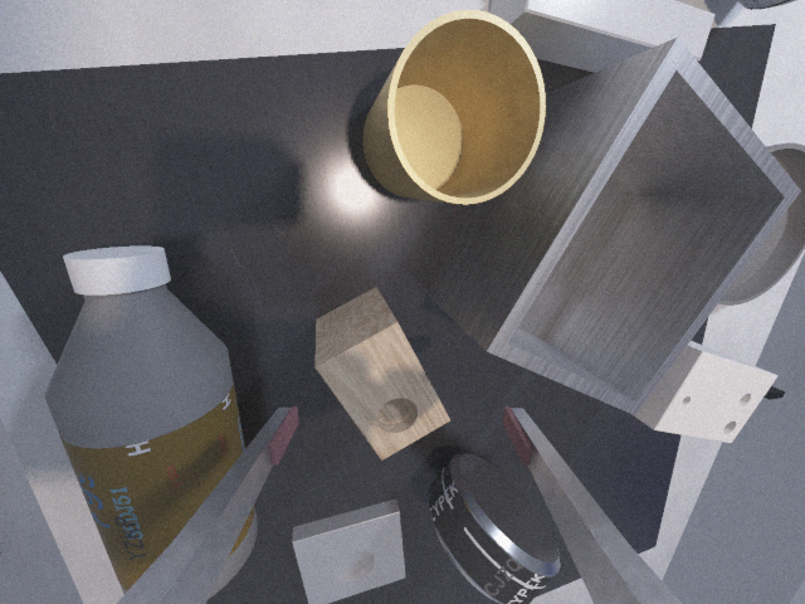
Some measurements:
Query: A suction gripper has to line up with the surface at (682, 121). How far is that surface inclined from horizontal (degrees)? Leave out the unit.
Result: 90
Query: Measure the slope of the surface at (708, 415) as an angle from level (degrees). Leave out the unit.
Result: 0
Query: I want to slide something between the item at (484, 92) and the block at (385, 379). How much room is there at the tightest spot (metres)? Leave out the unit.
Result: 0.05
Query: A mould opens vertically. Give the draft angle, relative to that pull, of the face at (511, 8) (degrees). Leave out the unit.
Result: 0
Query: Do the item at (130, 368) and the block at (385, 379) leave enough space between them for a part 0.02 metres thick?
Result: yep
